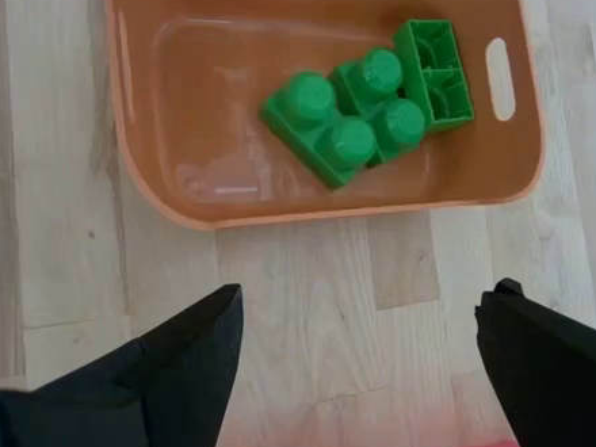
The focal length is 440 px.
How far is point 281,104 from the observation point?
0.237 metres

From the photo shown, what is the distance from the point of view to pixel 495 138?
0.791ft

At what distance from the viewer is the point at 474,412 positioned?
0.278 metres

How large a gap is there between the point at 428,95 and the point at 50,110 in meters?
0.209

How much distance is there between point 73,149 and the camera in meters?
0.224

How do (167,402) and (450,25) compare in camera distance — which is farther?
(450,25)

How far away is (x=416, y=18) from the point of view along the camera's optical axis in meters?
0.272

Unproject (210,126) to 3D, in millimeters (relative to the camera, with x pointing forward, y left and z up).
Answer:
(246, 48, 54)

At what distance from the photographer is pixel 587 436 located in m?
0.066

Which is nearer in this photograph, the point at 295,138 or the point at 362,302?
the point at 295,138

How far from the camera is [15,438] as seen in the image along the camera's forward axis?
3.8cm

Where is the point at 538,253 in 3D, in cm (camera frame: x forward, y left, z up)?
(31.1, -17.5, -2.2)

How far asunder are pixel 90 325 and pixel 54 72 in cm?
12.9

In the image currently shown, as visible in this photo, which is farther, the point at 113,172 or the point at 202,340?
the point at 113,172

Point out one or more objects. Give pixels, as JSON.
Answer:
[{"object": "orange tray", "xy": [325, 202]}]

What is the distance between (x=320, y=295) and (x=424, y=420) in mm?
103

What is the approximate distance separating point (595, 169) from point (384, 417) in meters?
0.258

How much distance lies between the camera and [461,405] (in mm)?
276
